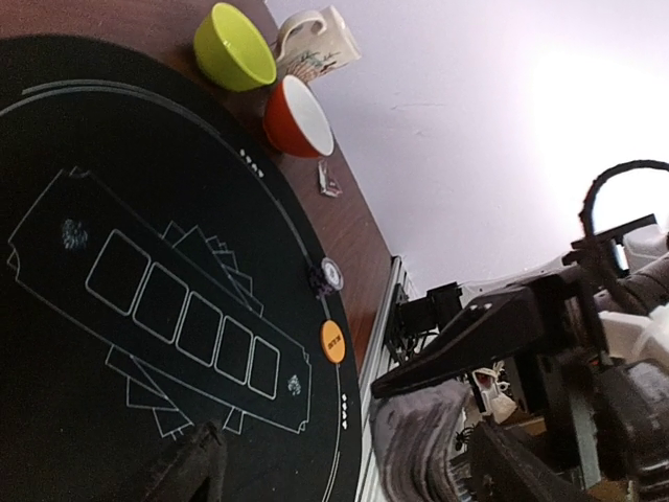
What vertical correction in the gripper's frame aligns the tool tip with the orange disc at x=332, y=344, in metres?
Down 0.161 m
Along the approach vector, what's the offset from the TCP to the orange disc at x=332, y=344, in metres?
0.250 m
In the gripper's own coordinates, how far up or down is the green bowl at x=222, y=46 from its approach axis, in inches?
Up 6.2 in
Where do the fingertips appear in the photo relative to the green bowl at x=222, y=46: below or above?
Below
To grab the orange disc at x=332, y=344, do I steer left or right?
Left
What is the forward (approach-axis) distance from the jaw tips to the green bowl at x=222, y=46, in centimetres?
28.0 cm
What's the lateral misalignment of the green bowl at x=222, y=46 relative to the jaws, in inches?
Left 4.9 in
